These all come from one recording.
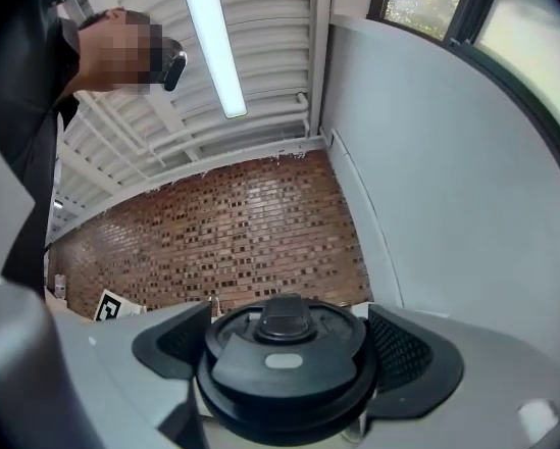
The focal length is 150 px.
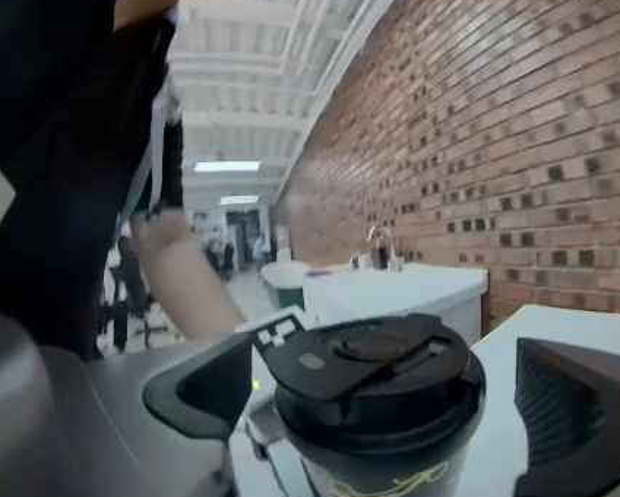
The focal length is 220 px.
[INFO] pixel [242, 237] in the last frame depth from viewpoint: 4.8 m
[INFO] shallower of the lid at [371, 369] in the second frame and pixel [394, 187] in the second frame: The lid at [371, 369] in the second frame
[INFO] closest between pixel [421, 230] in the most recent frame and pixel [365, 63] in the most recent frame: Pixel [421, 230] in the most recent frame
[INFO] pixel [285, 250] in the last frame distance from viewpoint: 4.6 m
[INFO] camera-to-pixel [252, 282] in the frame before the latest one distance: 1.3 m
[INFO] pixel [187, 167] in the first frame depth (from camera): 1.7 m
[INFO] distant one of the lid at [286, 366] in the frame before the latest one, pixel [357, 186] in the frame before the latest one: Pixel [357, 186] in the frame before the latest one
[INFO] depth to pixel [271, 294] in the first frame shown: 1.3 m
